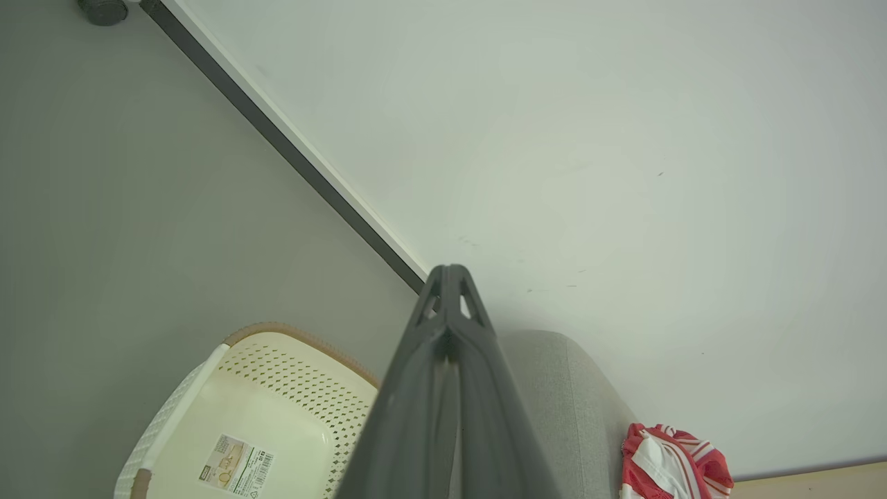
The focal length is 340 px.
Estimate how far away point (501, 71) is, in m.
0.515
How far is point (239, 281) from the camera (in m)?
0.513
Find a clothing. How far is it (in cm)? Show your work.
Pixel: (671, 461)
Endpoints: (622, 460), (725, 460)
Size in the image = 725 - 622 = 103 px
True size ≈ 15.6 cm
Depth = focal length * true size / size in the image = 340 * 15.6 / 103 = 51.5 cm
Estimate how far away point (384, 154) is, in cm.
63.2
